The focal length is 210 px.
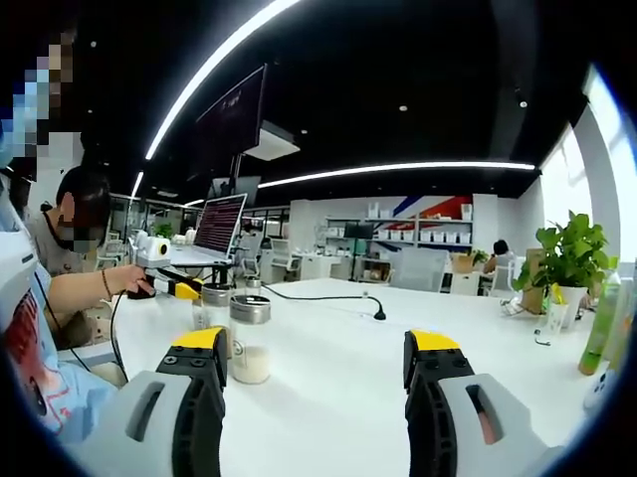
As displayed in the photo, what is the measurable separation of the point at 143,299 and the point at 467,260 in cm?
296.6

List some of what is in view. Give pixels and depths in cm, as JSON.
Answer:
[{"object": "laptop", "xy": [214, 228], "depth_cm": 77.6}]

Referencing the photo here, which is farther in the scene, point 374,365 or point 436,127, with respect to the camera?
point 436,127

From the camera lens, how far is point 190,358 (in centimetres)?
7.0

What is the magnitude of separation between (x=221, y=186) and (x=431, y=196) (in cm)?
487.1

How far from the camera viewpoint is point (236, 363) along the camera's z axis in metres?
0.23

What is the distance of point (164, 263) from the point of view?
1.205 feet

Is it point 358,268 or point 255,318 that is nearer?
point 255,318

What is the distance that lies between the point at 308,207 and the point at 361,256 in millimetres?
2086

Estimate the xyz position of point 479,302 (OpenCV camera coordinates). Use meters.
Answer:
(0.742, 0.298, 0.707)

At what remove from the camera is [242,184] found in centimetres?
196.1

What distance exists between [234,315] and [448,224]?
5.30 meters

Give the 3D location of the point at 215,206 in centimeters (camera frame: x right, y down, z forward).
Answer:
(-44.0, -13.6, 83.4)

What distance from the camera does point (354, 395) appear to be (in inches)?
8.76

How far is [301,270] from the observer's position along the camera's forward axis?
388.7 centimetres

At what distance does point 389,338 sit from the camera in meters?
0.43

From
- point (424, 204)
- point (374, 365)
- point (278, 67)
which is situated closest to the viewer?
point (374, 365)

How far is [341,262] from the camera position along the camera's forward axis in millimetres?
4450
